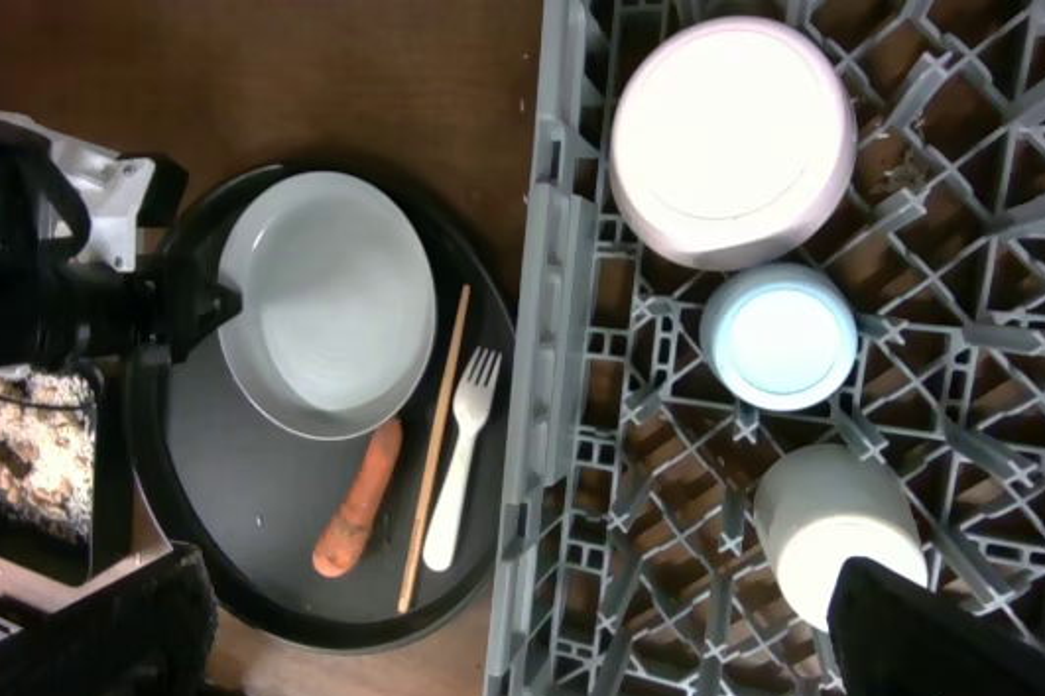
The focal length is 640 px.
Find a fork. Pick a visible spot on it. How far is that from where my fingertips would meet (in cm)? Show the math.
Where the fingertips would meet: pixel (512, 587), depth ≈ 9.5 cm
Fork: pixel (473, 396), depth ≈ 42.2 cm
Forward = object depth - fingertip depth = 42.2 - 9.5 = 32.7 cm
Right of the fingertips ≈ -2.7 cm
Down from the fingertips ≈ -0.6 cm
Distance = √(forward² + right² + down²) = √(32.7² + (-2.7)² + (-0.6)²) = 32.8 cm
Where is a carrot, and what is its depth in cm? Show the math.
Position in the image: (343, 543)
Opposite edges: (326, 574), (400, 426)
Apparent size = √((400 - 326)² + (574 - 426)²) = 165 px
Physical size ≈ 12.0 cm
Distance = focal length × physical size / apparent size = 640 × 12.0 / 165 = 46.5 cm
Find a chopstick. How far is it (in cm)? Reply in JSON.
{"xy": [461, 321], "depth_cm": 42.7}
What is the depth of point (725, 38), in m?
0.28
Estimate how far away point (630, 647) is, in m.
0.39
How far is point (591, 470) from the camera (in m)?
0.41
